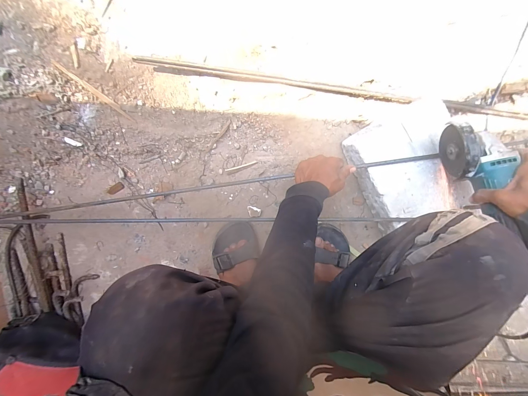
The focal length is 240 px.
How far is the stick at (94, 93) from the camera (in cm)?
48.2
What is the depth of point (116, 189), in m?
0.548
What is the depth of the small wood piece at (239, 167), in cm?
56.7
